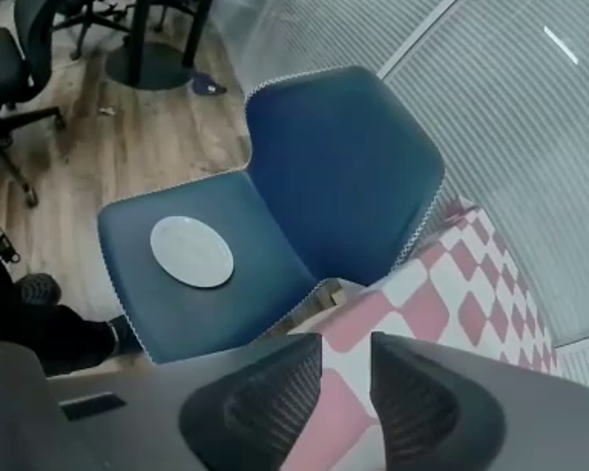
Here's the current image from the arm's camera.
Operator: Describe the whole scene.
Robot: A blue chair with a white plate on its seat stands in an office-like room with a wood-look floor. A pink and white checkered surface is beside it, and black office chairs are in the background. Two dark gripper fingers show at the bottom, and a ribbed translucent panel is behind the chair.
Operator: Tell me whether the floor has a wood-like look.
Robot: Yes, the floor has a wood-grain look.
Operator: For my depth test, please say which of the point at (x=376, y=322) and the point at (x=335, y=117) is the farther object. Answer in a sentence.
Robot: Of the point at (x=376, y=322) and the point at (x=335, y=117), the more distant from the viewpoint is the point at (x=335, y=117).
Operator: How far off is the cloth located at (x=465, y=286) from whoever took this picture? Answer in a sentence.
Robot: The camera sees the cloth located at (x=465, y=286) at a depth of 32.1 cm.
Operator: Compute the depth of the plate located at (x=190, y=252) in camera coordinates. Answer in a sentence.
Robot: The plate located at (x=190, y=252) sits 48.6 cm from the camera.
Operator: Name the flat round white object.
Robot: A plate.
